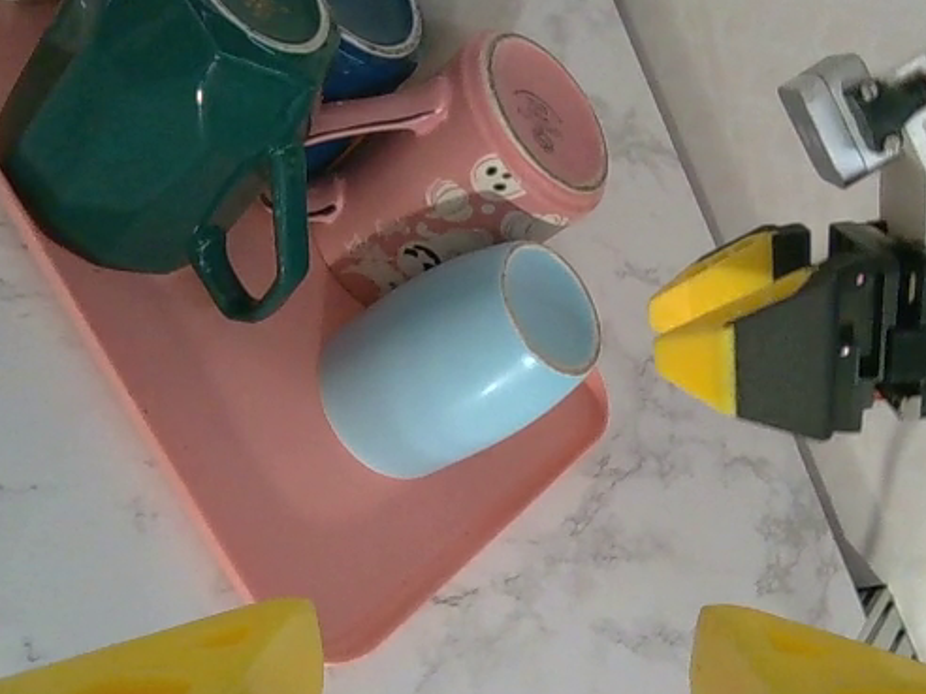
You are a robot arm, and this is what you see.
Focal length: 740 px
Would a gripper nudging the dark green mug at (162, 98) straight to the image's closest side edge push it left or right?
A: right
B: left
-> B
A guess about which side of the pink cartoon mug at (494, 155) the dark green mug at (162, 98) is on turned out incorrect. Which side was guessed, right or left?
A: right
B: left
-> A
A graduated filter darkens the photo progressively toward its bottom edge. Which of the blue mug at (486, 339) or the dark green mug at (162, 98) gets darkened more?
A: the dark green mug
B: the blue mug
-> B
